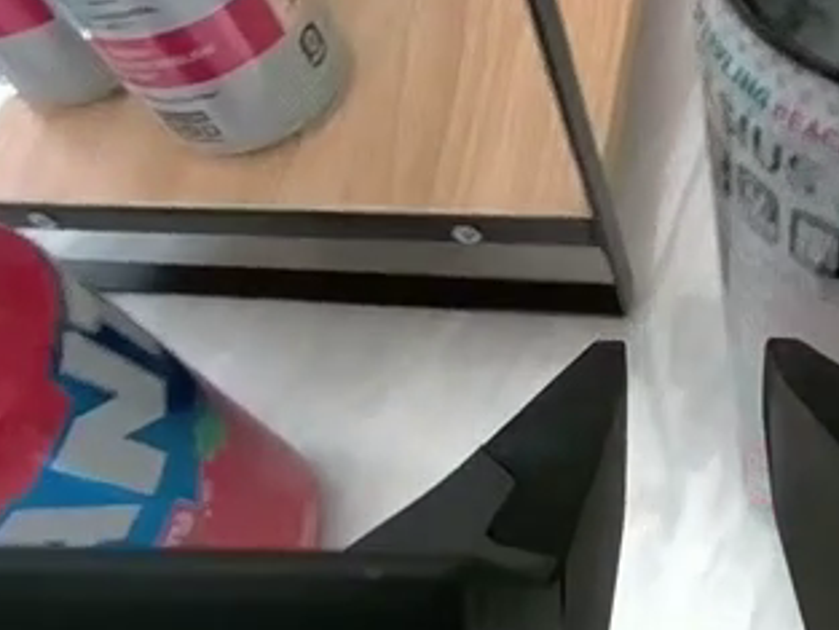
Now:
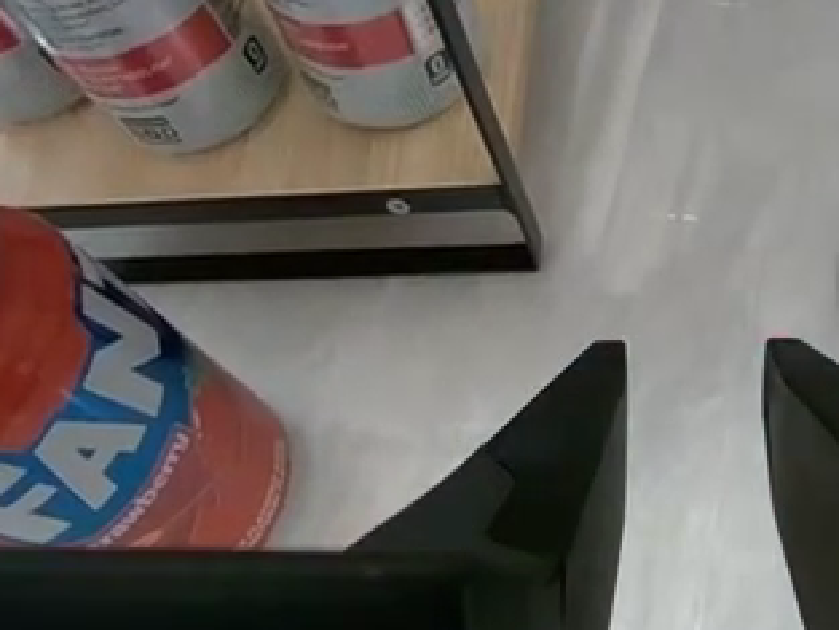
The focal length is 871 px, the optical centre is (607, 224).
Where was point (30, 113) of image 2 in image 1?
[69, 97]
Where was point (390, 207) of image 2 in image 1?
[456, 235]
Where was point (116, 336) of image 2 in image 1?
[106, 395]
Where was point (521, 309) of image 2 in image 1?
hidden
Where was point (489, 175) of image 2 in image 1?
[577, 204]
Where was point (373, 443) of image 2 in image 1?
hidden
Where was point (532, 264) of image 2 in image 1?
[619, 308]
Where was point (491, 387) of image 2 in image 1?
hidden
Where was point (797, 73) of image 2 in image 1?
out of view
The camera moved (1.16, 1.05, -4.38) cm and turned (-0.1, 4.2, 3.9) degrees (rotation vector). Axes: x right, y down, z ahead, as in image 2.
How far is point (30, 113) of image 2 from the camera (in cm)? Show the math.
Same point in image 1: (69, 97)
Lens distortion: small
Without the rotation = (69, 97) rotated by (0.1, -4.2, -3.9) degrees = (-32, 130)
Shift in x = -32 - 30 = -62 px
Pixels from centre = -32 - 607 = -639 px
Depth = (focal length × move right - pixels from centre × move ahead) / shift = (871 × 1.16 - (-639) × (-4.38)) / (-62) = (1010.36 - 2798.82) / (-62) = -1788.46 / (-62) = 28.8 cm
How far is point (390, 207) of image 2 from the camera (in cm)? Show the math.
Same point in image 1: (456, 235)
Lens distortion: small
Without the rotation = (456, 235) rotated by (0.1, -4.2, -3.9) degrees = (390, 246)
Shift in y = 246 - 207 = 39 px
Pixels from centre = 246 - 224 = 22 px
Depth = (focal length × move down - pixels from centre × move ahead) / shift = (871 × 1.05 - 22 × (-4.38)) / 39 = (914.55 - (-96.36)) / 39 = 1010.91 / 39 = 25.9 cm
